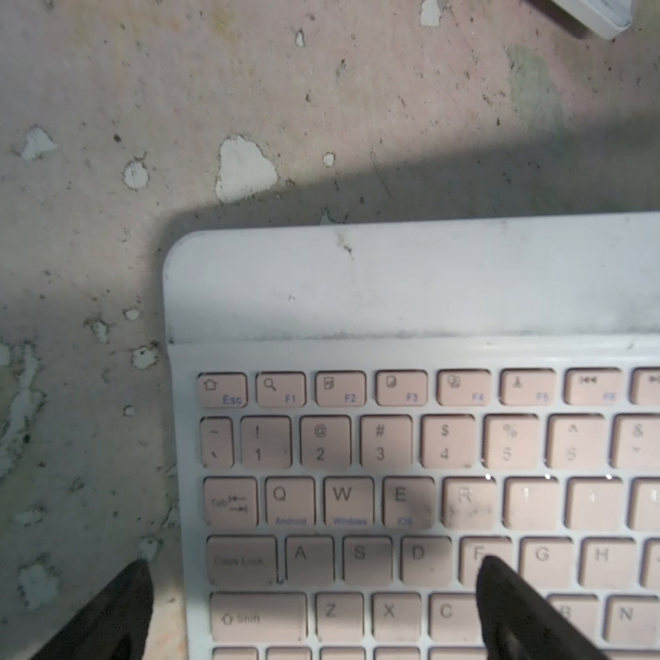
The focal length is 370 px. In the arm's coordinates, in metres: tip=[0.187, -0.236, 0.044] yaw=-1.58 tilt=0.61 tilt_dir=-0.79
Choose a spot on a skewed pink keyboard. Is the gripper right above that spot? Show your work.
Skewed pink keyboard: at (658, 489)
Spot straight below the gripper: (310, 541)
Offset right in the picture ≈ 0.085 m
Offset up in the picture ≈ 0.013 m
Picture right, in the arm's axes = (cos(yaw), sin(yaw)) = (cos(-1.58), sin(-1.58)) = (-0.009, -1.000)
Picture up, in the arm's axes = (-sin(yaw), cos(yaw)) = (1.000, -0.009)
Move = offset right × picture right + offset up × picture up = 0.085 × (-0.009, -1.000) + 0.013 × (1.000, -0.009) = (0.012, -0.085) m
Target = tip + move = (0.187, -0.236) + (0.012, -0.085) = (0.199, -0.321) m
Length of the move = √(0.012² + (-0.085)²) = 0.086 m
Lined up (within 0.02 m)? 0.086 ≥ 0.02, so no
